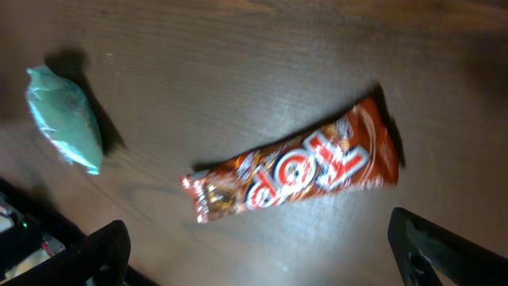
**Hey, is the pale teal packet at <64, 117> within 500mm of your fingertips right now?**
yep

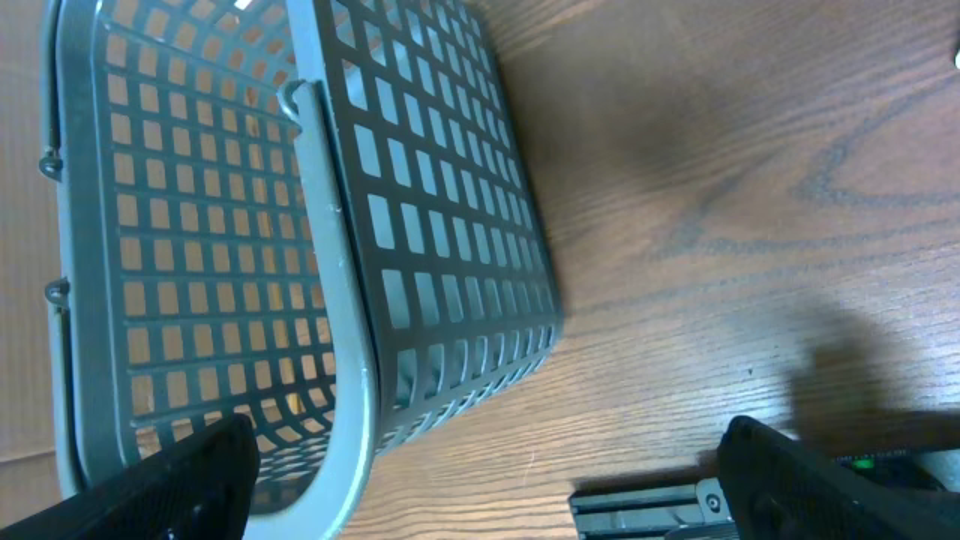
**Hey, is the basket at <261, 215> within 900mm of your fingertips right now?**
yep

